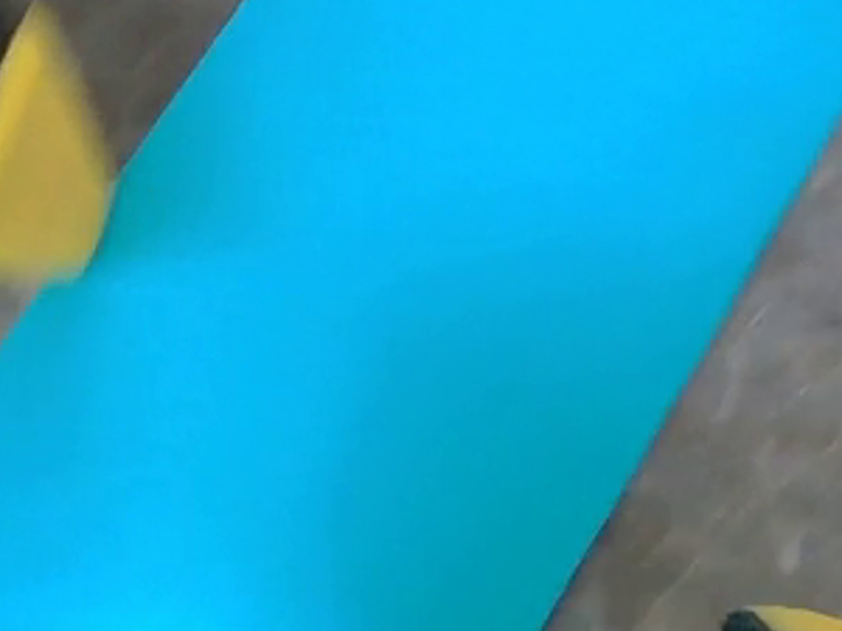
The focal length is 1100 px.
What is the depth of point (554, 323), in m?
0.18
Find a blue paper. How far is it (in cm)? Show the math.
Position in the image: (265, 500)
Edge pixels: (169, 113), (647, 447)
Size in the image = √((647 - 169)² + (447 - 113)²) = 583 px
Actual size ≈ 10.0 cm
Distance from the camera = focal length × actual size / size in the image = 1100 × 10.0 / 583 = 18.9 cm
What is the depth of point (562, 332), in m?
0.17
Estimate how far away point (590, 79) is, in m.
0.19
